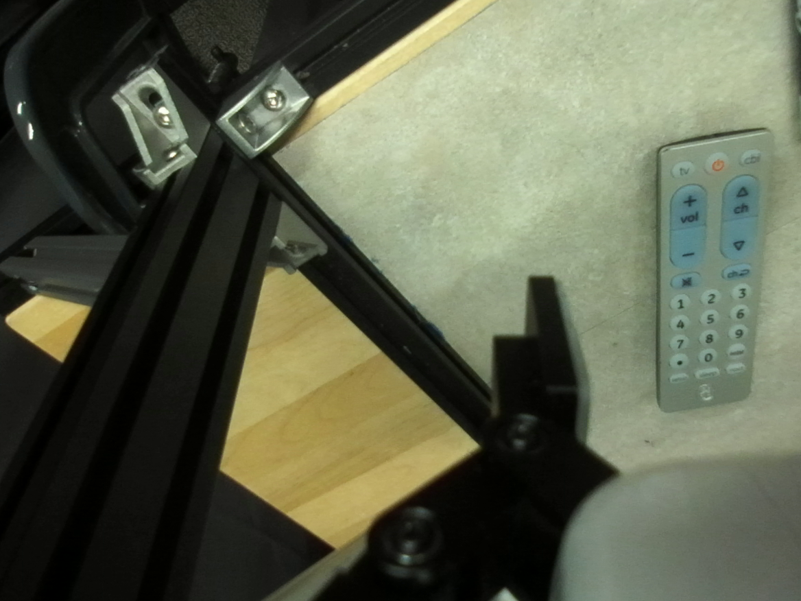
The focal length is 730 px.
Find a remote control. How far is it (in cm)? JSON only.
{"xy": [712, 168], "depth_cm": 30.8}
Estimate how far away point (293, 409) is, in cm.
39.7
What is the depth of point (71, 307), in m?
0.34
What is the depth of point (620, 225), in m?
0.34
